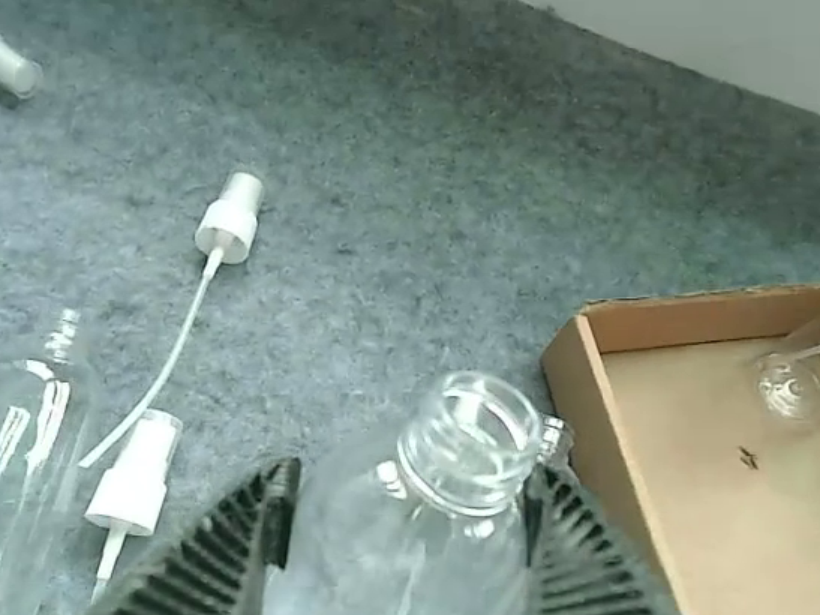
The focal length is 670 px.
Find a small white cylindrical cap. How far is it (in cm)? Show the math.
Location: (231, 215)
Edges: (211, 206), (257, 227)
Size in the image = sqrt((257 - 211)^2 + (227 - 206)^2) = 51 px
Actual size: about 2.1 cm
Distance = focal length * actual size / size in the image = 670 * 2.1 / 51 = 27.6 cm
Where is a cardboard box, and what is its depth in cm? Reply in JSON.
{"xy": [651, 377], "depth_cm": 30.4}
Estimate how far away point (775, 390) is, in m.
0.312
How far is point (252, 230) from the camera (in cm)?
28.8
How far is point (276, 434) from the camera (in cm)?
26.4
